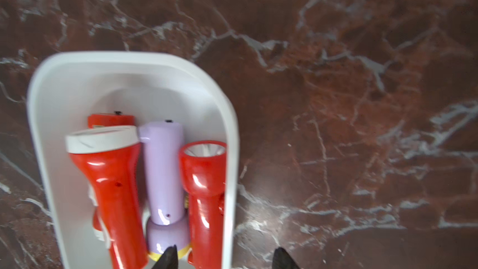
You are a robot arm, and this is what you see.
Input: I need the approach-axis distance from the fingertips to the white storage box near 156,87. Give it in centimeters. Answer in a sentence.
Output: In the gripper's forward direction, the gap from the tips to the white storage box near 156,87 measures 12.3 centimeters.
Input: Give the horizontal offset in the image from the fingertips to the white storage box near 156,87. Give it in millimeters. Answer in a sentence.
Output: To be in line with the white storage box near 156,87, the fingertips should slide 66 millimeters left.
